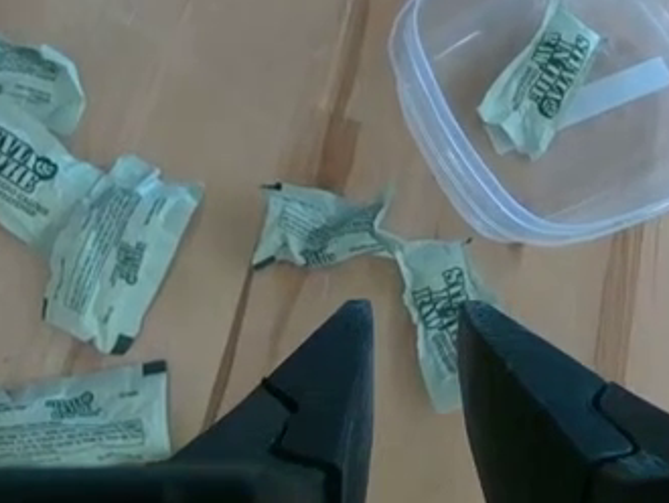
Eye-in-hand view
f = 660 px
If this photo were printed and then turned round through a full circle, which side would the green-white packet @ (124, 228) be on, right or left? Left
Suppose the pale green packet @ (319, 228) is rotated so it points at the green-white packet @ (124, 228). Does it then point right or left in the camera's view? Left
